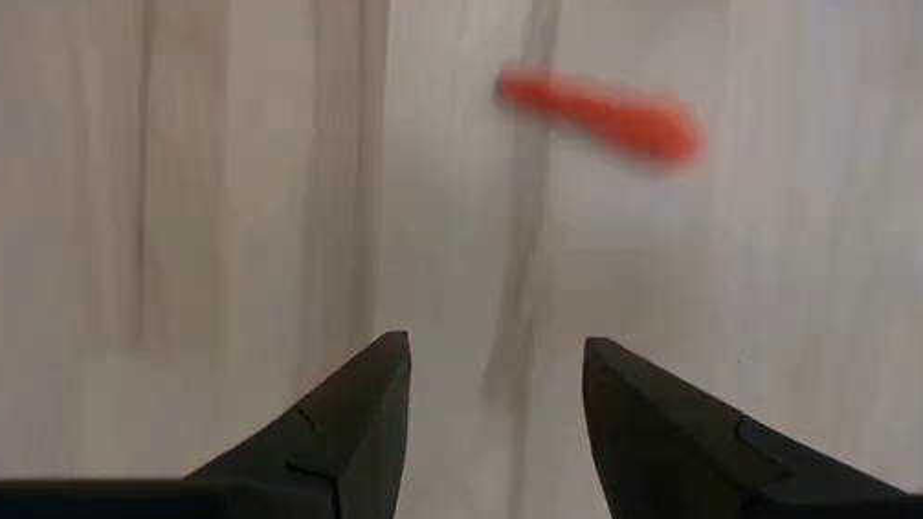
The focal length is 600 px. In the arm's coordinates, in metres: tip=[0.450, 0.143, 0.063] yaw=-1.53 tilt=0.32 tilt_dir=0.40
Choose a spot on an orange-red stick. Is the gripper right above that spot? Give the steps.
Orange-red stick: at (646, 123)
Spot straight below the gripper: (510, 308)
Offset right in the picture ≈ 0.037 m
Offset up in the picture ≈ 0.052 m
Picture right, in the arm's axes = (cos(yaw), sin(yaw)) = (cos(-1.53), sin(-1.53)) = (0.041, -0.999)
Picture up, in the arm's axes = (-sin(yaw), cos(yaw)) = (0.999, 0.041)
Move = offset right × picture right + offset up × picture up = 0.037 × (0.041, -0.999) + 0.052 × (0.999, 0.041) = (0.053, -0.035) m
New position = tip + move = (0.450, 0.143) + (0.053, -0.035) = (0.503, 0.108) m
Distance to move = √(0.053² + (-0.035)²) = 0.064 m
Lined up (within 0.02 m)? 0.064 ≥ 0.02, so no
